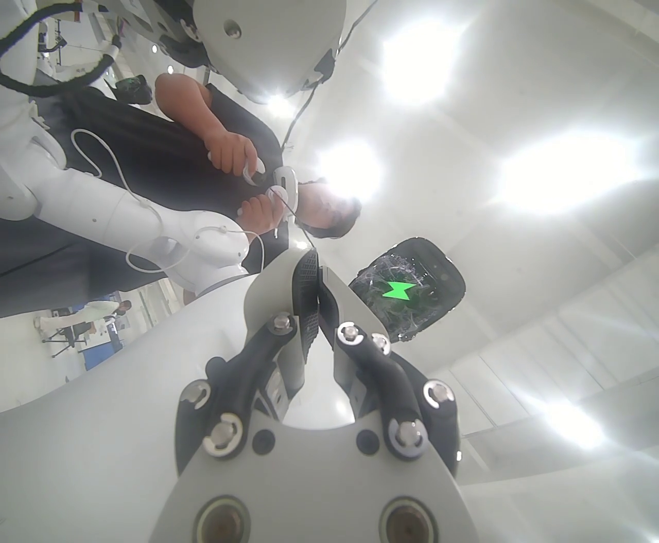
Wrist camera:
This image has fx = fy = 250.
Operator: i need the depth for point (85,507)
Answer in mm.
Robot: 165mm
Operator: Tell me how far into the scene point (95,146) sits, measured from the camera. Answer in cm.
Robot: 58.7cm
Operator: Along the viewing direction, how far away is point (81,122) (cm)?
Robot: 58.1cm
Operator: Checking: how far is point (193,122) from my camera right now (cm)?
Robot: 61.7cm
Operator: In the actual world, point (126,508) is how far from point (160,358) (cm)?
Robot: 12.8cm
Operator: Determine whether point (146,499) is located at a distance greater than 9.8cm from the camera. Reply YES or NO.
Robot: YES
